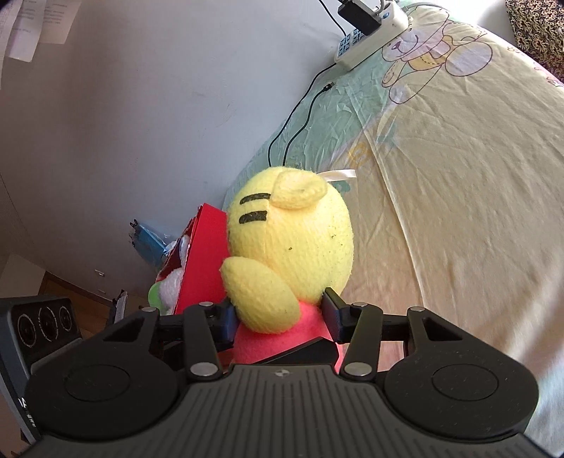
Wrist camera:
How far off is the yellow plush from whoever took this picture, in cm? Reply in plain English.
Close to 12.2 cm.

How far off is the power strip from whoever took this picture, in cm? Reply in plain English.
Close to 36.7 cm.

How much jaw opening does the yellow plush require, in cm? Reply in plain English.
roughly 6.7 cm

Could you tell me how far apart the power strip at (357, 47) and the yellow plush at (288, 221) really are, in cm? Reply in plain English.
Around 41.8 cm.

